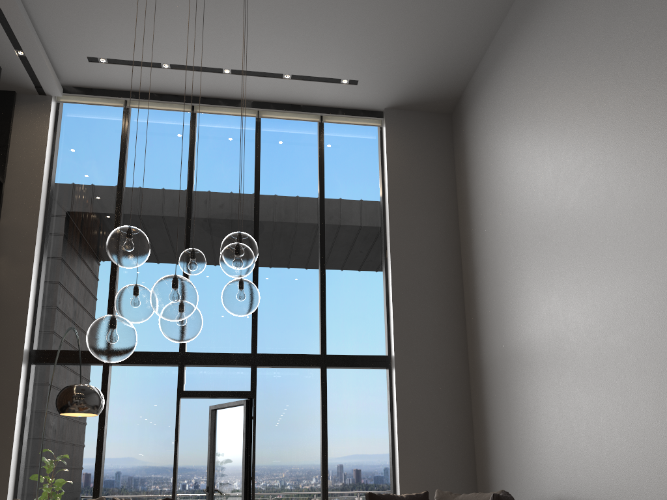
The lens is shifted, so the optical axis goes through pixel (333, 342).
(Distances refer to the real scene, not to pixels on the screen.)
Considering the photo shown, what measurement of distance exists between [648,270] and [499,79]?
349 centimetres

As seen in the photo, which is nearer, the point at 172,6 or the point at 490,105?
the point at 172,6

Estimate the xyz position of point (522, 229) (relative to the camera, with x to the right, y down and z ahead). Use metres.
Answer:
(1.92, -1.16, 5.81)

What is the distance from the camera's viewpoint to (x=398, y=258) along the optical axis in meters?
7.35

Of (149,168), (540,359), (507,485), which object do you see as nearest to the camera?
(540,359)

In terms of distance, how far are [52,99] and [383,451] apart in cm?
604

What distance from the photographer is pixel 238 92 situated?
747 centimetres

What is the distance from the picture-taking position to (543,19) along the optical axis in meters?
5.46

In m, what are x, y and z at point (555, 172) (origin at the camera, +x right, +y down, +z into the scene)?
(2.02, -1.56, 5.20)

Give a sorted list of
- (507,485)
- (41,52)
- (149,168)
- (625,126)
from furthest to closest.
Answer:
(149,168)
(41,52)
(507,485)
(625,126)

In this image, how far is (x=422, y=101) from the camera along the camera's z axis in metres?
7.69

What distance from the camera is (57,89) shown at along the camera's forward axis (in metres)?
7.05

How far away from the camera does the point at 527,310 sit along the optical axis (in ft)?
18.6

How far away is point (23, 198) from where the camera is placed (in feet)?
22.3

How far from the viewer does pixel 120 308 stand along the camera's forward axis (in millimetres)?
3363

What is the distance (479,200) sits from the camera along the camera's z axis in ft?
22.7

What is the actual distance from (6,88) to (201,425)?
18038 mm

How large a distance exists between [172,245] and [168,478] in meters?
2.88

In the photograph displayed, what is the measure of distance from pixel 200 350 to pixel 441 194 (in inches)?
148

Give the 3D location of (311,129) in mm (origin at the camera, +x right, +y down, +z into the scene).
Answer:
(-311, -2959, 7896)

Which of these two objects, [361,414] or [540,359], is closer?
[540,359]

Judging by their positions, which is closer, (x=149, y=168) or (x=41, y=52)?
(x=41, y=52)

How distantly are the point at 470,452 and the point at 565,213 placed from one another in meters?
3.13
